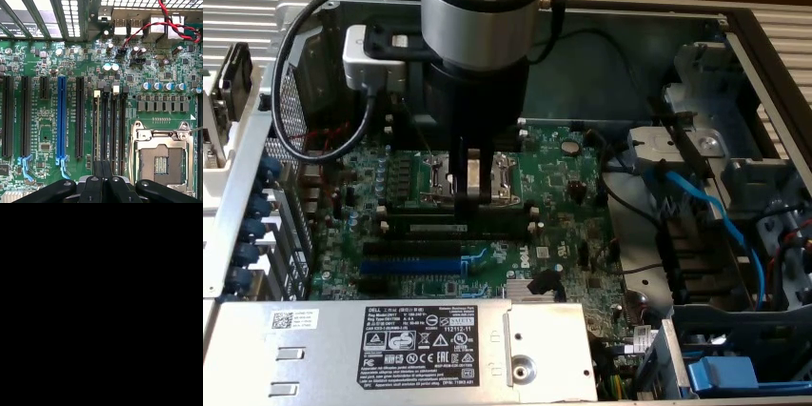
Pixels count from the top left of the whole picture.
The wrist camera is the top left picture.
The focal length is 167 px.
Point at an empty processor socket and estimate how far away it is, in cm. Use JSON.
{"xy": [161, 158], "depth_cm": 19.4}
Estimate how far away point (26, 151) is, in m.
0.187
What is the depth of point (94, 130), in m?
0.193
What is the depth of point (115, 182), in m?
0.098
